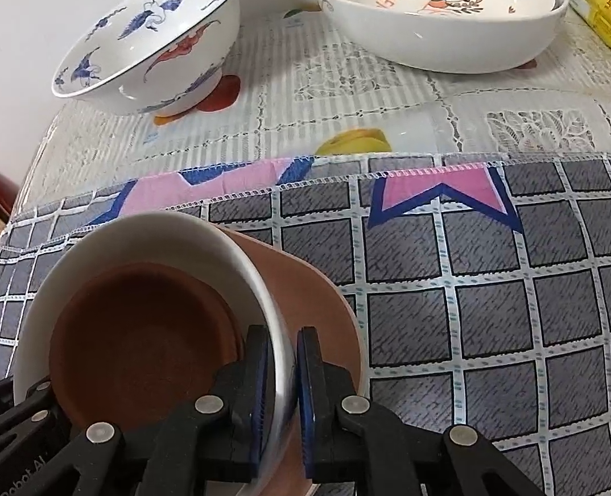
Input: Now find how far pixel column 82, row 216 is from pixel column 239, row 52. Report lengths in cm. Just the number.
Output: 20.3
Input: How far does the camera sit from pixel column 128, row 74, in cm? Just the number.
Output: 17.9
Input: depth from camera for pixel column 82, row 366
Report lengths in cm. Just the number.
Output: 10.6
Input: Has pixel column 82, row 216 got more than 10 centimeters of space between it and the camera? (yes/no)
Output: Yes
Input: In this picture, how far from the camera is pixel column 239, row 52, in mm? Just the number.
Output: 288
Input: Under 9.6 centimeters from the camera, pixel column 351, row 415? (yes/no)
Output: Yes
